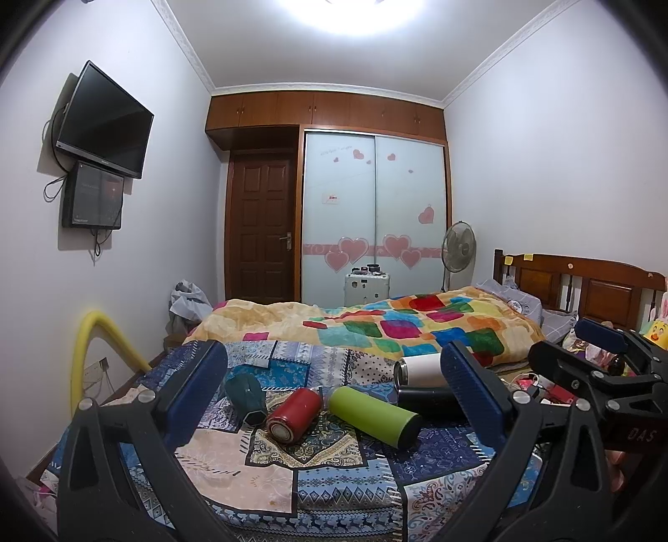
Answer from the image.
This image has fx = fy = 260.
Estimate the distance between the camera and the point at (372, 118). Answer: approx. 2.24m
Estimate the distance between the camera and the point at (478, 271). Answer: approx. 1.98m
Estimate the distance between the camera and the point at (293, 124). Answer: approx. 2.19m
Estimate the distance between the camera and the point at (238, 70). Answer: approx. 1.76m
Estimate the distance between the camera and the point at (359, 266). Answer: approx. 2.40m
